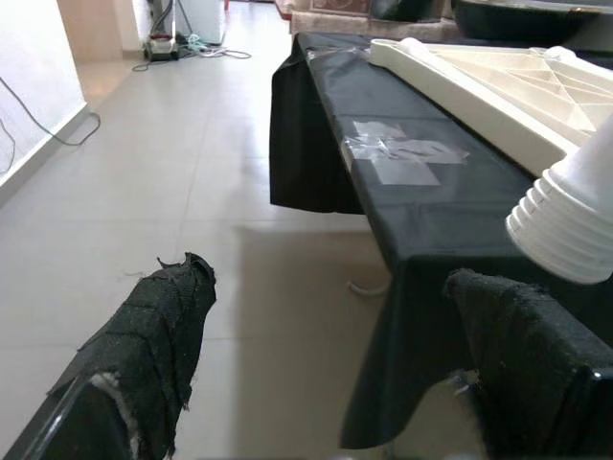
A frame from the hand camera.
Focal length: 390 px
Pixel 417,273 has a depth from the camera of 259 mm.
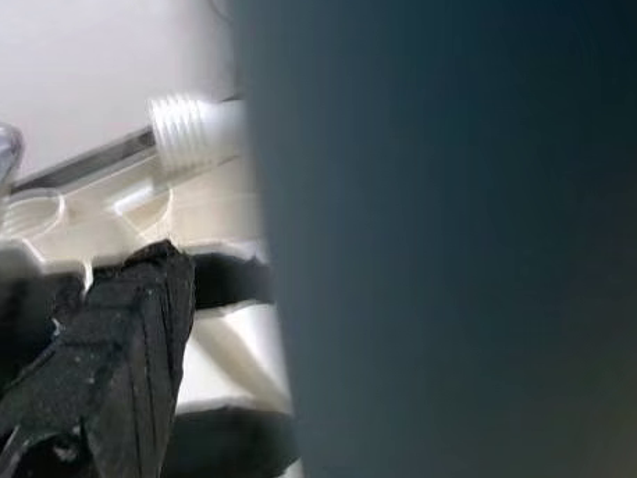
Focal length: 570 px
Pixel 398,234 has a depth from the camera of 58 mm.
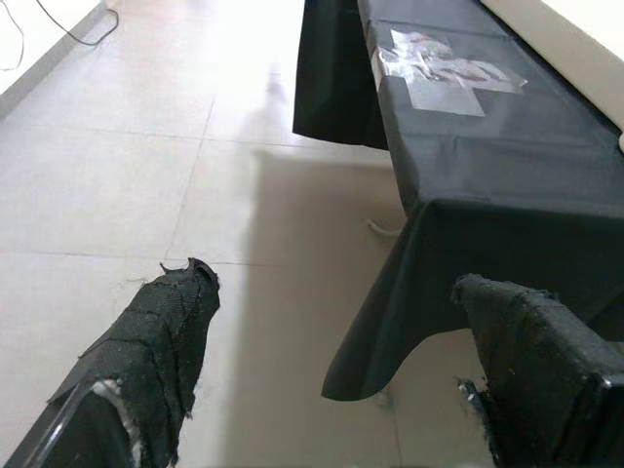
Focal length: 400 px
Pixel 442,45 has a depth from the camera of 383 mm.
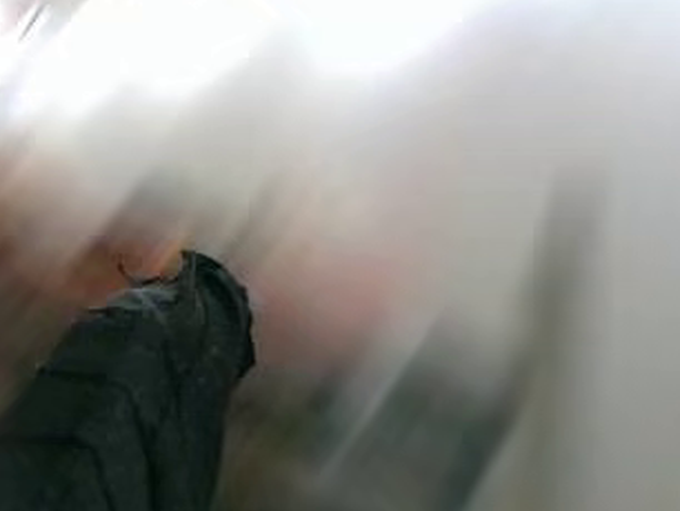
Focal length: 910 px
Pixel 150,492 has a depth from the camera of 80 mm.
